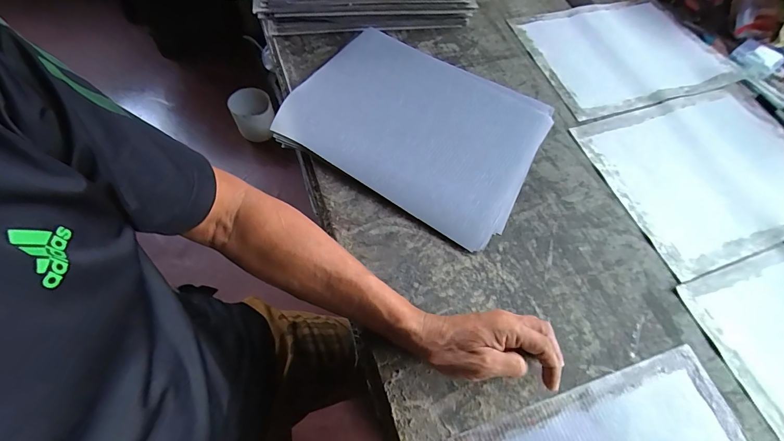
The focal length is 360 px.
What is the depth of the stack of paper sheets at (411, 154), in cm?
53.2
